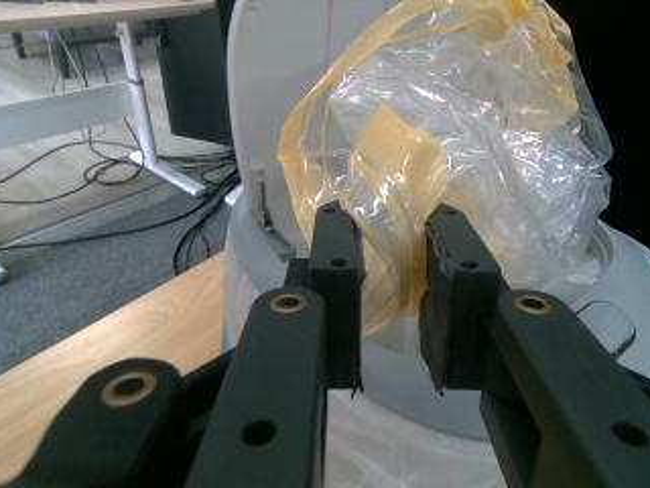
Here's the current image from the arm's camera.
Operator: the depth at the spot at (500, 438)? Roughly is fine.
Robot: about 3 inches
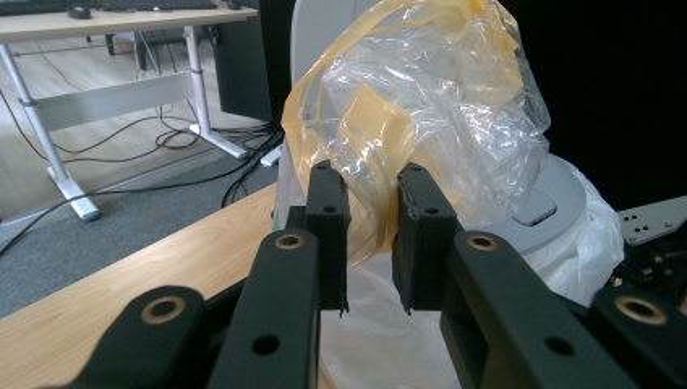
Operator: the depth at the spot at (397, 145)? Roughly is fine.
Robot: about 4 inches
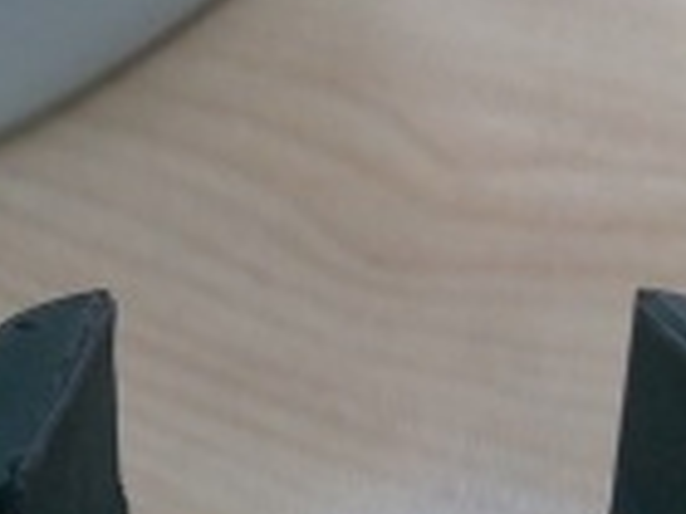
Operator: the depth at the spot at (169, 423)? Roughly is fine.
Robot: about 6 inches
